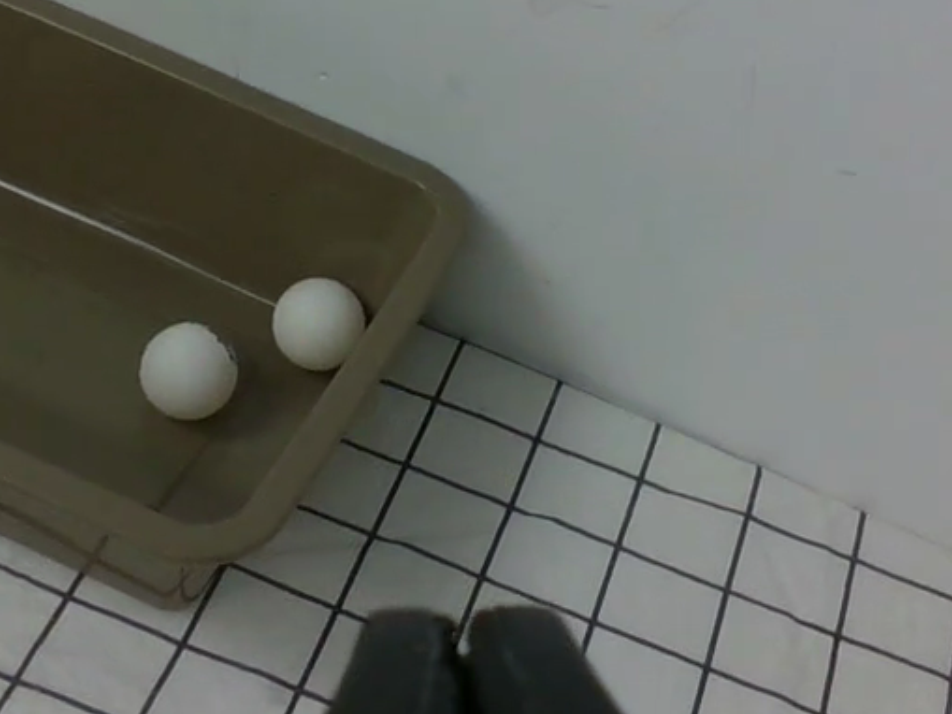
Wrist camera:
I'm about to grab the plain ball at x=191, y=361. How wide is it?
About 1.6in.

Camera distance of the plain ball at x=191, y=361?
About 27.4in.

